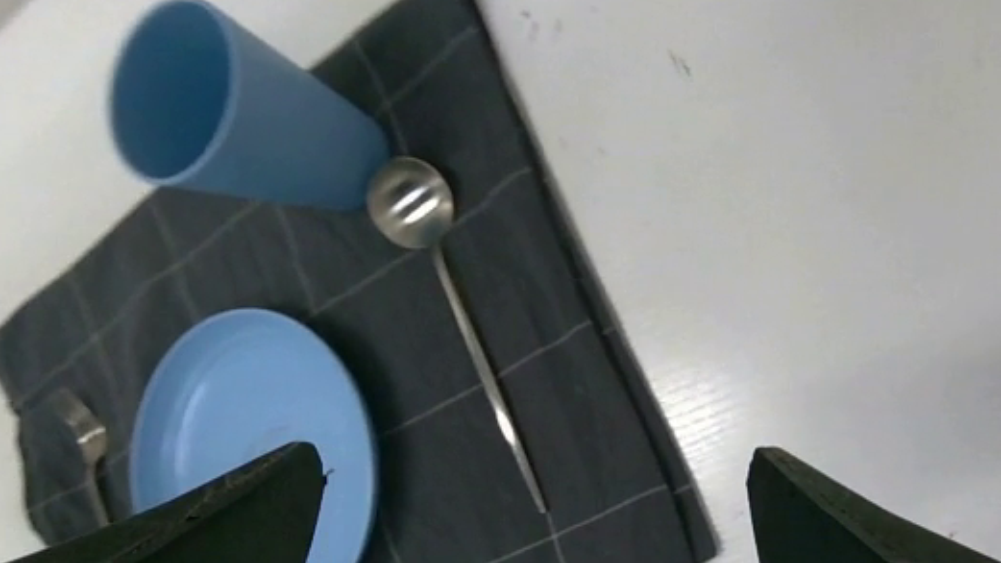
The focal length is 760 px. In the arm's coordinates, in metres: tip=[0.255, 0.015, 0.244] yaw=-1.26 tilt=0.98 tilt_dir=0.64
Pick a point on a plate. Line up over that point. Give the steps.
Plate: at (246, 385)
Where the gripper would land: (764, 422)
Error right in the image: about -0.325 m
Error up in the image: about 0.018 m
Image right, in the arm's axes = (cos(yaw), sin(yaw)) = (cos(-1.26), sin(-1.26)) = (0.306, -0.952)
Image up, in the arm's axes = (-sin(yaw), cos(yaw)) = (0.952, 0.306)
Move = error right * image right + error up * image up = -0.325 * (0.306, -0.952) + 0.018 * (0.952, 0.306) = (-0.082, 0.315) m
Goal = tip + move = (0.255, 0.015) + (-0.082, 0.315) = (0.173, 0.330) m
Distance to move = sqrt((-0.082)^2 + 0.315^2) = 0.325 m
Already lined up (within 0.02 m)? 0.325 >= 0.02, so no
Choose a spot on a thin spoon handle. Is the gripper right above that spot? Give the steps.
Thin spoon handle: at (494, 394)
Where the gripper would land: (764, 422)
Error right in the image: about -0.143 m
Error up in the image: about 0.013 m
Image right, in the arm's axes = (cos(yaw), sin(yaw)) = (cos(-1.26), sin(-1.26)) = (0.306, -0.952)
Image up, in the arm's axes = (-sin(yaw), cos(yaw)) = (0.952, 0.306)
Move = error right * image right + error up * image up = -0.143 * (0.306, -0.952) + 0.013 * (0.952, 0.306) = (-0.031, 0.140) m
Goal = tip + move = (0.255, 0.015) + (-0.031, 0.140) = (0.224, 0.155) m
Distance to move = sqrt((-0.031)^2 + 0.140^2) = 0.143 m
Lined up (within 0.02 m)? 0.143 >= 0.02, so no
